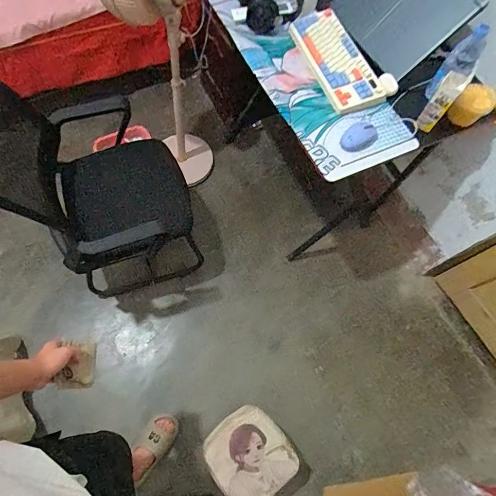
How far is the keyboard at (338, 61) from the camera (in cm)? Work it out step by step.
Edge pixels: (308, 14), (363, 108)
Real span ≈ 31.2 cm
Span in the image = √((363 − 308)² + (108 − 14)²) = 109 px
Focal length ≈ 350 px
Depth = focal length × real span / span in the image = 350 × 31.2 / 109 = 100.2 cm
